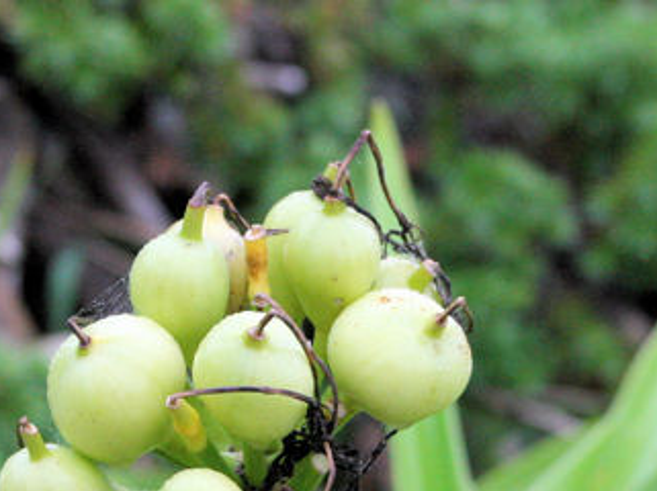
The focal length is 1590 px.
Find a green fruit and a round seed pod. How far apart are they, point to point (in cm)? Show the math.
Green fruit: at (181, 283), depth: about 12.1 cm
Round seed pod: at (115, 387), depth: about 11.5 cm
Offset in the image plane: about 0.9 cm
Depth offset = 12.1 - 11.5 = 0.6 cm
Distance = sqrt(offset in the image plane^2 + depth offset^2) = sqrt(0.9^2 + 0.6^2) = 1.1 cm
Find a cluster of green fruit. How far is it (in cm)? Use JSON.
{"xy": [228, 379], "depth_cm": 11.5}
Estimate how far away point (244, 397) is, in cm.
11.5
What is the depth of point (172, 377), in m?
0.117
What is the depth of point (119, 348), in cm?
11.5
